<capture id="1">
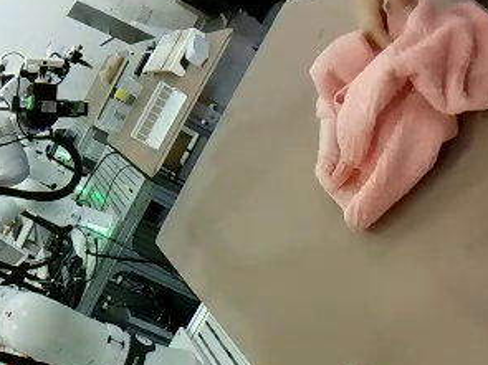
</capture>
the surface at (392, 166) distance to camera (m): 0.61
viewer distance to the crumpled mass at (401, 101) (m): 0.64
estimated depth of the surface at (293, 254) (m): 0.79
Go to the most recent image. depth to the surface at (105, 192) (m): 2.40
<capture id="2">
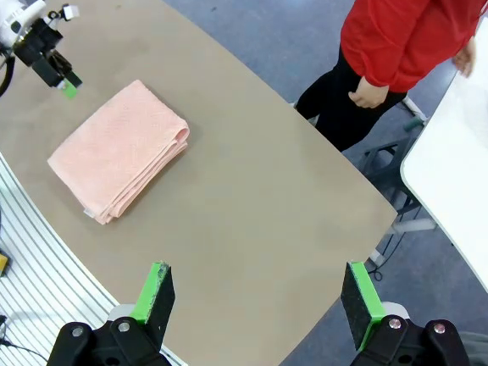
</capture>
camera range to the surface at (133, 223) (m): 0.63
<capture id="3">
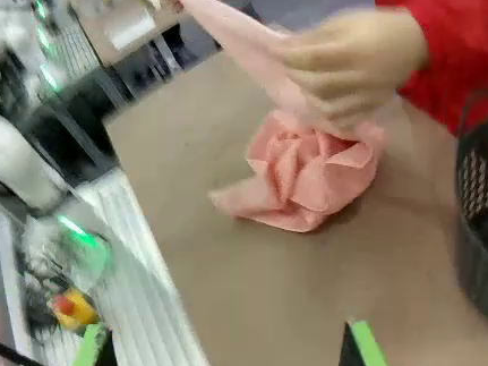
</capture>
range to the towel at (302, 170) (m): 0.70
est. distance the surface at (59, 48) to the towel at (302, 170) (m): 2.00
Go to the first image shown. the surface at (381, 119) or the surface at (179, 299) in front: surface at (381, 119)
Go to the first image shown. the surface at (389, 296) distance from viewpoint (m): 0.60
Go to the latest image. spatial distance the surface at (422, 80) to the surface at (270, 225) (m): 0.42
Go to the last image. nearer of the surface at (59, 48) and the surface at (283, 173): surface at (283, 173)
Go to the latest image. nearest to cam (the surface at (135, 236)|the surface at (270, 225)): surface at (270, 225)
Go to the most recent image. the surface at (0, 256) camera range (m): 1.09
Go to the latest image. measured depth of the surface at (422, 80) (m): 0.75
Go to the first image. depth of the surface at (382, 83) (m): 0.61
